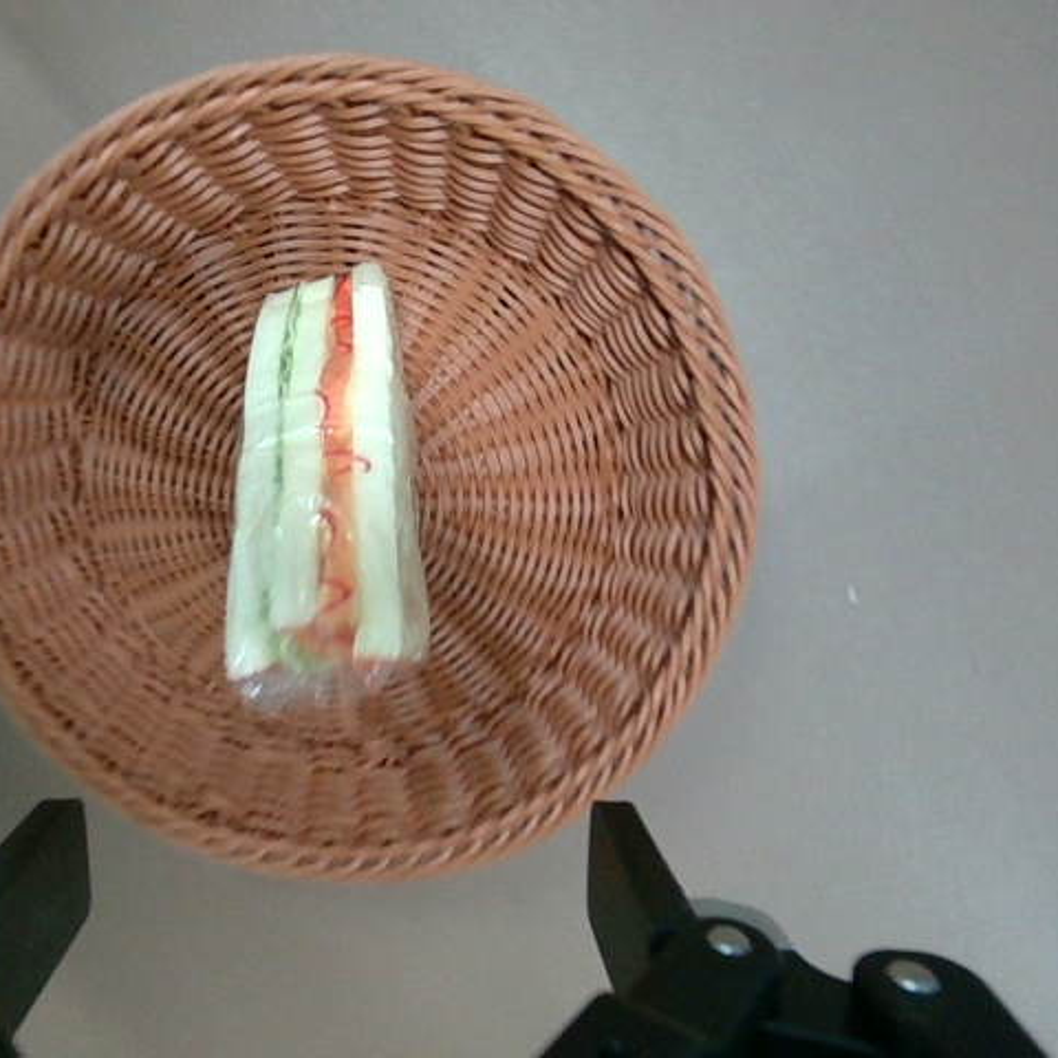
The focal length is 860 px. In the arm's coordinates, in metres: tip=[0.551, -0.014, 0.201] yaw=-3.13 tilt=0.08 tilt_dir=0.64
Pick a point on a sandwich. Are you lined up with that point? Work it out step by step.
Sandwich: pixel (327, 497)
Where the gripper would land: (382, 670)
Gap right in the picture ≈ -0.017 m
Gap up in the picture ≈ 0.044 m
Picture right, in the arm's axes = (cos(yaw), sin(yaw)) = (cos(-3.13), sin(-3.13)) = (-1.000, -0.012)
Picture up, in the arm's axes = (-sin(yaw), cos(yaw)) = (0.012, -1.000)
Move = gap right × picture right + gap up × picture up = -0.017 × (-1.000, -0.012) + 0.044 × (0.012, -1.000) = (0.018, -0.044) m
Target = tip + move = (0.551, -0.014) + (0.018, -0.044) = (0.569, -0.058) m
Length of the move = √(0.018² + (-0.044)²) = 0.048 m
Lined up (within 0.02 m)? 0.048 ≥ 0.02, so no
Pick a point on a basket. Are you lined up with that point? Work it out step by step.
Basket: pixel (580, 441)
Where the gripper would land: (382, 670)
Gap right in the picture ≈ 0.068 m
Gap up in the picture ≈ 0.052 m
Picture right, in the arm's axes = (cos(yaw), sin(yaw)) = (cos(-3.13), sin(-3.13)) = (-1.000, -0.012)
Picture up, in the arm's axes = (-sin(yaw), cos(yaw)) = (0.012, -1.000)
Move = gap right × picture right + gap up × picture up = 0.068 × (-1.000, -0.012) + 0.052 × (0.012, -1.000) = (-0.067, -0.053) m
Target = tip + move = (0.551, -0.014) + (-0.067, -0.053) = (0.484, -0.067) m
Length of the move = √((-0.067)² + (-0.053)²) = 0.085 m
Lined up (within 0.02 m)? 0.085 ≥ 0.02, so no
